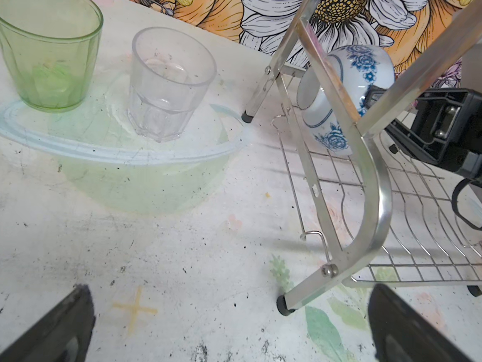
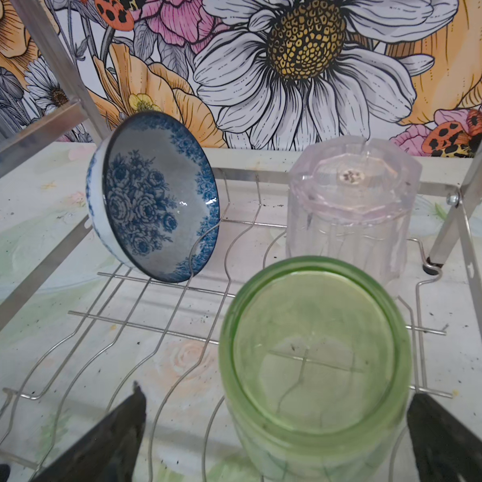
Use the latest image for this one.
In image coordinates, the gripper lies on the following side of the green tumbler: left.
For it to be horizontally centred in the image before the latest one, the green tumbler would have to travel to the right.
